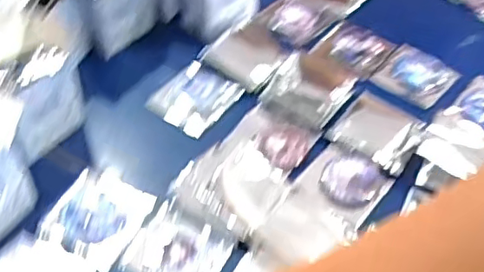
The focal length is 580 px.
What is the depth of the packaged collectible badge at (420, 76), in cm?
82.9
